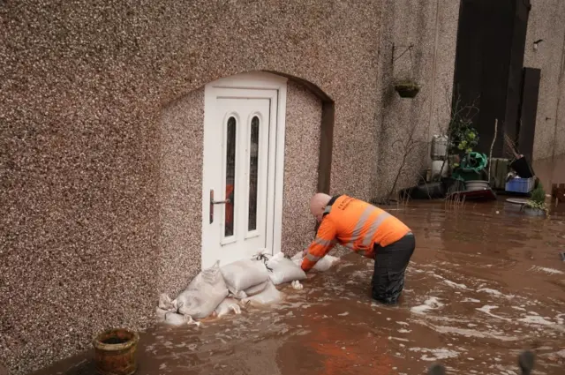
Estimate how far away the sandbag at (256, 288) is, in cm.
641.4
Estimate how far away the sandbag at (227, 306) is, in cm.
603.9
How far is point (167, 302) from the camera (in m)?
5.77
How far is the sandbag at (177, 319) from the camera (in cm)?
565.2
